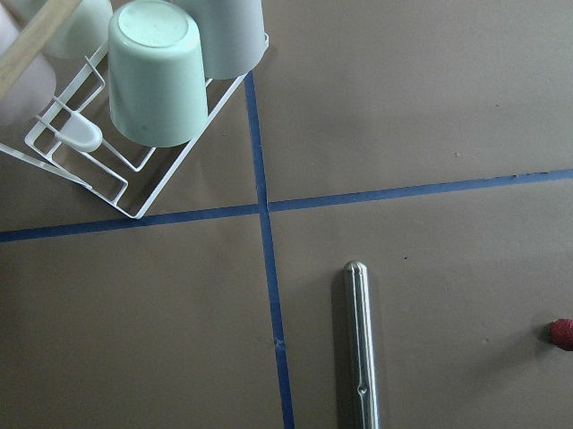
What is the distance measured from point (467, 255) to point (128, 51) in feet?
1.168

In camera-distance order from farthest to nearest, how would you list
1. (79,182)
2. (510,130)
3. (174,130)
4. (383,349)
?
(510,130)
(383,349)
(79,182)
(174,130)

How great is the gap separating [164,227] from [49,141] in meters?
0.141

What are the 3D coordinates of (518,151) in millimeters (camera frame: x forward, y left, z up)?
(437, -244, 69)

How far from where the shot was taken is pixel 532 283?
0.424 m

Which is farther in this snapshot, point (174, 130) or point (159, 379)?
point (159, 379)

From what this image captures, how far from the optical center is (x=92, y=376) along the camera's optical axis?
388 mm

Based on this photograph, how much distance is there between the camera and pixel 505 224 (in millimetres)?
428

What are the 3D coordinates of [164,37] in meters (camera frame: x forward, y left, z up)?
(0.266, 0.078, 0.115)

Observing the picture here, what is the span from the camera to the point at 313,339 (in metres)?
0.405

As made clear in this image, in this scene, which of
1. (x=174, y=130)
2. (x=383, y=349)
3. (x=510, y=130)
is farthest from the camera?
(x=510, y=130)

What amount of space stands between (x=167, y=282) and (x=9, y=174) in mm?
187

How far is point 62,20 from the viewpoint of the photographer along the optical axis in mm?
256

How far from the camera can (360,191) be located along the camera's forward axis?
1.386 feet

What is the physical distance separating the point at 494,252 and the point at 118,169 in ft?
1.268

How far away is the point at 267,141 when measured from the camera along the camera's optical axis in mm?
422

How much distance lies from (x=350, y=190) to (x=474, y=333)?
189mm

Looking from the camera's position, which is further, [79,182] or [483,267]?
[483,267]

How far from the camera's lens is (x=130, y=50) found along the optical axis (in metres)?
0.259

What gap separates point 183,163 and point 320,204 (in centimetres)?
14.2

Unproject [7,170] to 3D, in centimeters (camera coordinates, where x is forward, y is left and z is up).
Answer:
(40.3, 27.1, 4.5)

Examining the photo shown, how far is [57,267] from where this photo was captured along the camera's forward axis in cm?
39.6

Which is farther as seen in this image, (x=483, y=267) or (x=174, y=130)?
(x=483, y=267)
